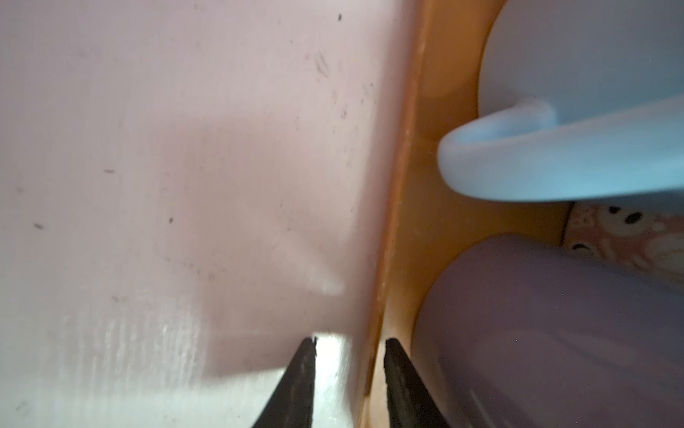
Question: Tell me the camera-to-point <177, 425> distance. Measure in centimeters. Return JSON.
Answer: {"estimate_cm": 8.9}

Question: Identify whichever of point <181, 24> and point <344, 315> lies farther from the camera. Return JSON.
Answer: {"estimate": "point <344, 315>"}

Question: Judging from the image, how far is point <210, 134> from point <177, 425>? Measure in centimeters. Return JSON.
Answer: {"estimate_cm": 9.1}

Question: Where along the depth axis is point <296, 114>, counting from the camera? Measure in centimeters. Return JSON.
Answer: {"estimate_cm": 8.0}

